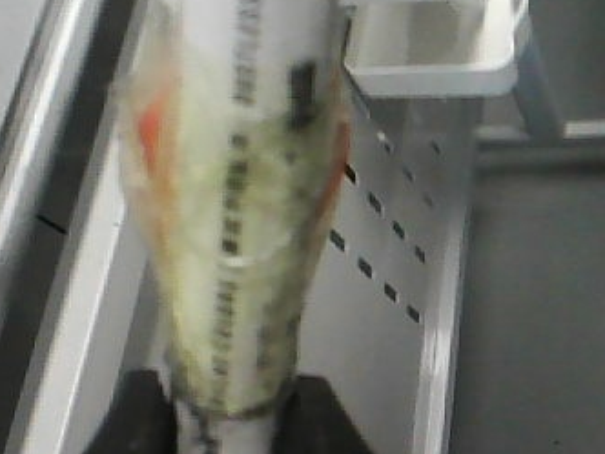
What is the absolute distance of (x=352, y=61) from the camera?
46.9 centimetres

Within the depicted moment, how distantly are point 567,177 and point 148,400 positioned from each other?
99.3cm

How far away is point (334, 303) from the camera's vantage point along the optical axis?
18.02 inches

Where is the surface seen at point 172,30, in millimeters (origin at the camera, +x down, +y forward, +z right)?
(-19, 84, -12)

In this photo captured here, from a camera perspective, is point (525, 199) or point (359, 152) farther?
point (525, 199)

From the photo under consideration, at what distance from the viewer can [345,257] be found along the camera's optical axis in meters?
0.472

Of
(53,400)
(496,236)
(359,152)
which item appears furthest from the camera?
(496,236)

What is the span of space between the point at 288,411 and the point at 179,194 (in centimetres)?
3.0

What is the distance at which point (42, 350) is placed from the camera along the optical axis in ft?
0.844

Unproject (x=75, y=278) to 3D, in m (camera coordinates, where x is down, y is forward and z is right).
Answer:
(0.015, 0.268, -0.069)

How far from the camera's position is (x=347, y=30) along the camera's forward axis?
1.581ft

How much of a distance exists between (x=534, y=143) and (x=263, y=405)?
38.08 inches

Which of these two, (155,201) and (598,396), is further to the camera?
(598,396)

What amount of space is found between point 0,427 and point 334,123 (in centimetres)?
18.5

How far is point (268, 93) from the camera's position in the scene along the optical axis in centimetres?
8.2

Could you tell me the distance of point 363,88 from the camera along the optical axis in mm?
476

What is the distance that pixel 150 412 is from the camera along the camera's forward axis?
0.100 metres

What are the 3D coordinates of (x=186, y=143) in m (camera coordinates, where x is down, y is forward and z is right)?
(-0.008, 0.086, -0.011)

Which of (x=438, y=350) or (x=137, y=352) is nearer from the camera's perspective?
(x=137, y=352)

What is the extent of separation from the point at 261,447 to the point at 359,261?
15.08 inches

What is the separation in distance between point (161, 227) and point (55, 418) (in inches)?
6.88

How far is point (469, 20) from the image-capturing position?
46.9 centimetres

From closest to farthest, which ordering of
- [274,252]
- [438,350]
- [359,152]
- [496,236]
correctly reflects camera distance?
[274,252] → [359,152] → [438,350] → [496,236]
